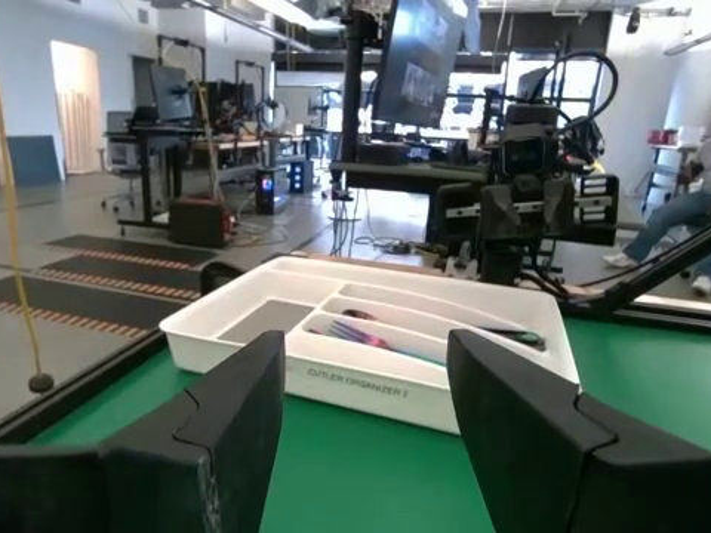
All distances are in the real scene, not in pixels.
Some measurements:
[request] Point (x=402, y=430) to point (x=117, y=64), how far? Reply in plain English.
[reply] It's about 658 centimetres.
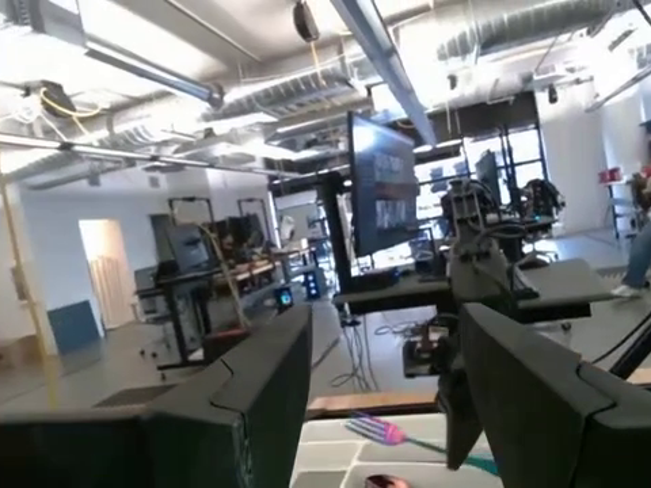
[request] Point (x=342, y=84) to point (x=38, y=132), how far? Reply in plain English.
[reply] It's about 324 centimetres.
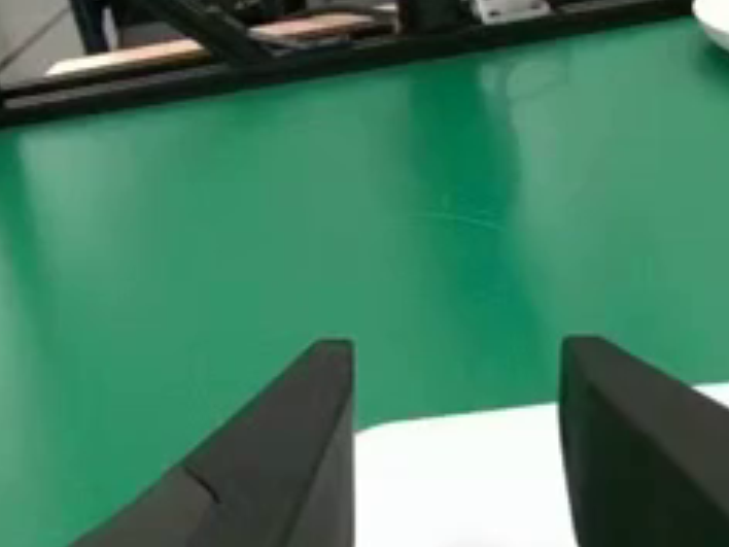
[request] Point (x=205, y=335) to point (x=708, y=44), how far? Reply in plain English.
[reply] It's about 39 centimetres.
